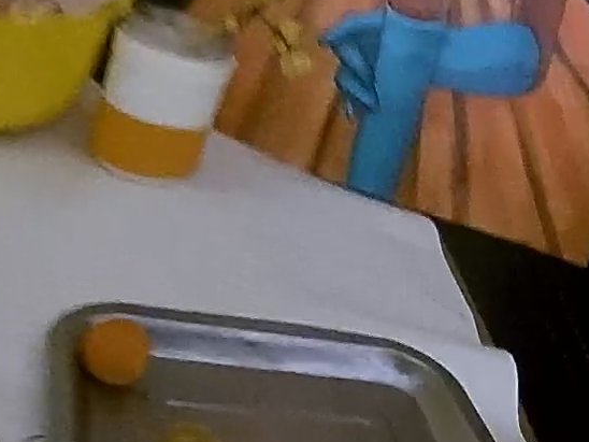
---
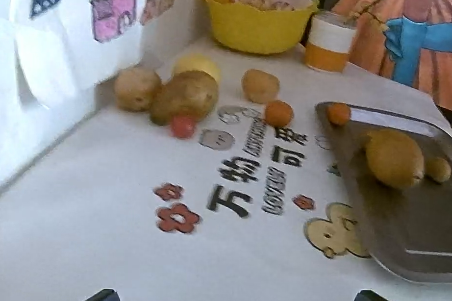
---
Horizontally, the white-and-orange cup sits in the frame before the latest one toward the left.
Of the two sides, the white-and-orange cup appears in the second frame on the right.
